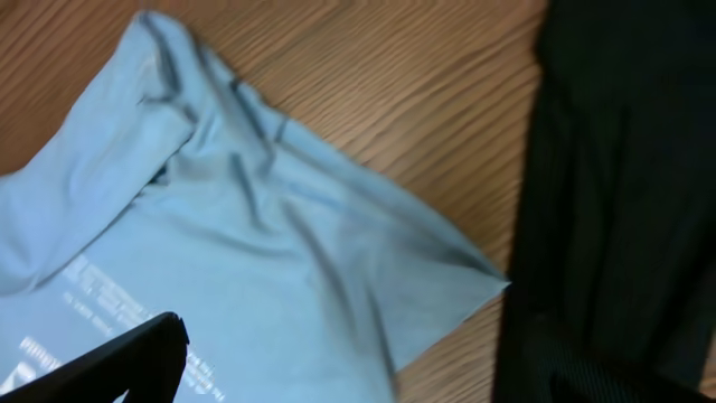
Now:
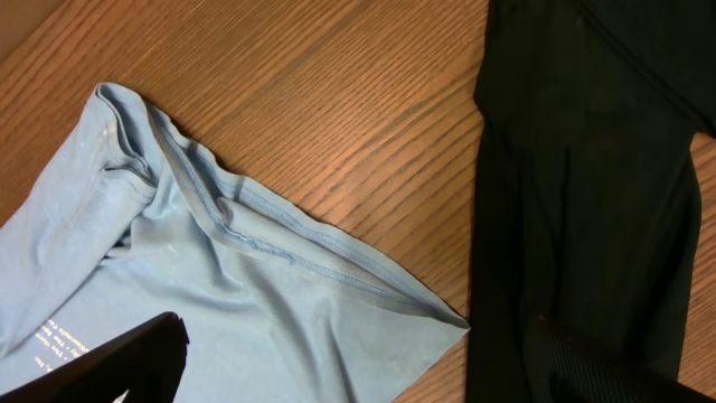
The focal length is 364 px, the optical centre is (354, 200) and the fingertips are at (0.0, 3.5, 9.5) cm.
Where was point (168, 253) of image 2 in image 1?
[205, 193]
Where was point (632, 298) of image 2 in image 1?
[675, 263]
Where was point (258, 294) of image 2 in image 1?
[297, 240]
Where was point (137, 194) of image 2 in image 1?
[175, 130]
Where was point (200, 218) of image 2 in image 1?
[242, 159]
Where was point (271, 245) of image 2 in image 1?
[312, 190]
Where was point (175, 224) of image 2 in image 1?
[213, 163]
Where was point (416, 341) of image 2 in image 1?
[453, 294]
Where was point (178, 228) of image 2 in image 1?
[217, 168]
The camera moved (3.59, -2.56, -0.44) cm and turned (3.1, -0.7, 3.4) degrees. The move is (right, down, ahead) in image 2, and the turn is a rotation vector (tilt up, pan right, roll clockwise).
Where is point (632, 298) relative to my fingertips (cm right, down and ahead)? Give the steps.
In image 1: (675, 263)
Lens distortion: small
Without the rotation = (675, 263) rotated by (-3.1, 0.7, -3.4) degrees = (690, 265)
Shift in x = 690 - 632 = 58 px
Pixels from centre = 690 - 354 = 336 px
Depth = (focal length * move right - pixels from centre * move ahead) / shift = (364 * 3.59 - 336 * (-0.44)) / 58 = (1306.76 - (-147.84)) / 58 = 1454.6 / 58 = 25.1 cm
Right of the camera ~ 19.4 cm
Down from the camera ~ 6.9 cm
Offset = (right, down, depth) - fingertips = (19.4, 6.9, 25.1) - (0.0, 3.5, 9.5) = (19.4, 3.4, 15.6) cm
Between the fingers? no
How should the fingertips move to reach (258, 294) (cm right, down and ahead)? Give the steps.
In image 1: (297, 240)
Lens distortion: small
Without the rotation = (297, 240) rotated by (-3.1, 0.7, -3.4) degrees = (304, 263)
Shift in x = 304 - 258 = 46 px
Pixels from centre = 304 - 354 = -50 px
Depth = (focal length * move right - pixels from centre * move ahead) / shift = (364 * 3.59 - (-50) * (-0.44)) / 46 = (1306.76 - 22) / 46 = 1284.76 / 46 = 27.9 cm
Right of the camera = (x - centre x) * depth / focal length = (258 - 354) * 27.9 / 364 = -7.4 cm
Down from the camera = (y - centre y) * depth / focal length = (294 - 200) * 27.9 / 364 = 7.2 cm
Offset = (right, down, depth) - fingertips = (-7.4, 7.2, 27.9) - (0.0, 3.5, 9.5) = (-7.4, 3.7, 18.4) cm
Between the fingers? no
